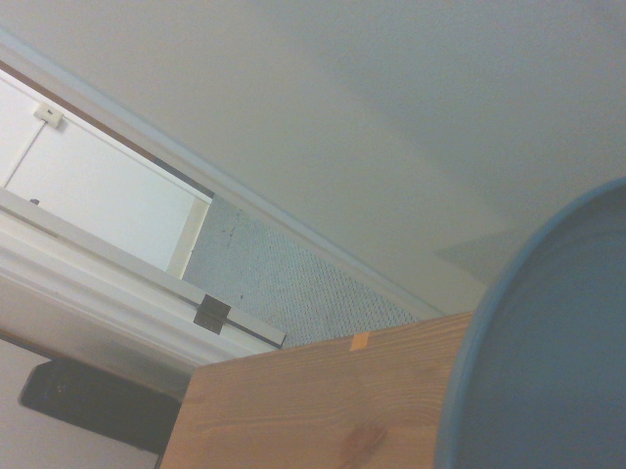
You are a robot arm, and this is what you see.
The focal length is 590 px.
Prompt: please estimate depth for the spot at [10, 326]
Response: 2.056 m

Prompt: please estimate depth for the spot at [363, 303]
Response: 1.898 m

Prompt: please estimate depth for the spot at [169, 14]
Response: 0.672 m

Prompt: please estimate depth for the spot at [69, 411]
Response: 1.957 m

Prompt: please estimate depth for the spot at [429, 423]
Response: 0.422 m

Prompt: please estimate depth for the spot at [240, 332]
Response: 2.099 m

